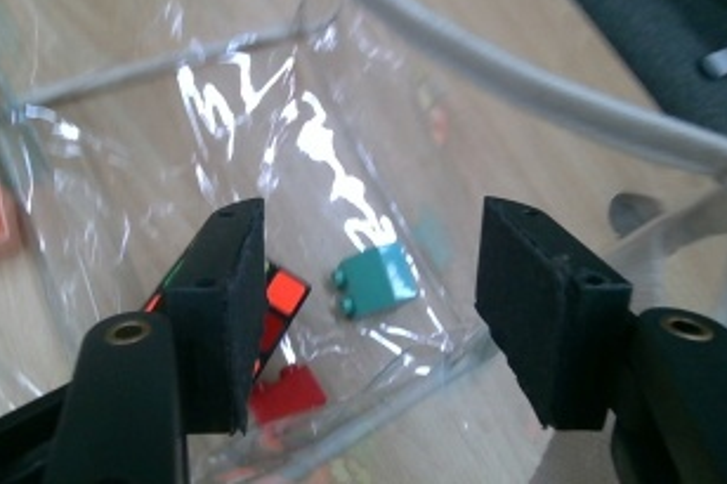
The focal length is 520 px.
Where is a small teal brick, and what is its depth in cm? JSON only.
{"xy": [376, 279], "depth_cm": 27.0}
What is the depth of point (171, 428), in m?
0.051
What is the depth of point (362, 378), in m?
0.272
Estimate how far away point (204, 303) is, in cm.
6.9
